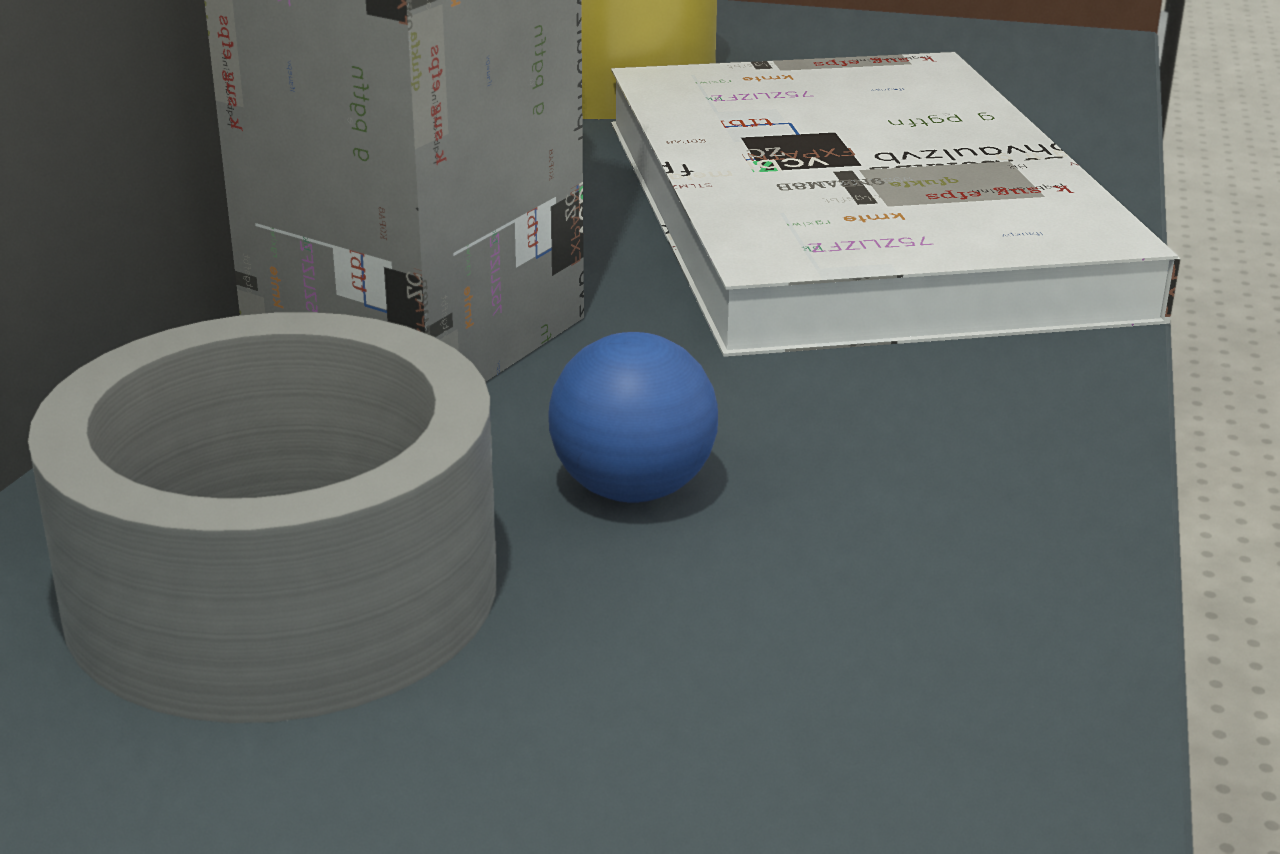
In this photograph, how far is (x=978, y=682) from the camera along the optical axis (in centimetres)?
38.8

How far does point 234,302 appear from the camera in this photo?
0.542m

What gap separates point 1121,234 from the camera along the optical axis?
549 millimetres

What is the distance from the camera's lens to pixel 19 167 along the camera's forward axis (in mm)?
438

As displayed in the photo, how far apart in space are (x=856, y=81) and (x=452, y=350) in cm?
31.0

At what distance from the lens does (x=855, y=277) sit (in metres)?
0.519

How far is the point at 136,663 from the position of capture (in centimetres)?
37.2

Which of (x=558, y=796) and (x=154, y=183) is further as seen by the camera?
(x=154, y=183)

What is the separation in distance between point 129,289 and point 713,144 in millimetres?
217

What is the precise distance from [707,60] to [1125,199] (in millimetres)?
185

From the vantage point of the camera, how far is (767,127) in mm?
632

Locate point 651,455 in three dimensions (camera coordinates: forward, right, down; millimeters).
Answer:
(428, 3, 7)

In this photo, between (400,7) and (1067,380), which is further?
(1067,380)

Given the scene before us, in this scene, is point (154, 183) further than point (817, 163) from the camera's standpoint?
No

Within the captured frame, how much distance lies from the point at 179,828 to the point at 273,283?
196 mm

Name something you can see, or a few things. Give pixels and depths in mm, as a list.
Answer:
- ball [633,417]: 425 mm
- book [878,206]: 568 mm

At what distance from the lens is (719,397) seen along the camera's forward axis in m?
0.502

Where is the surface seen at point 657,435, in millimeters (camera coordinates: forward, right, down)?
(427, 4, 2)
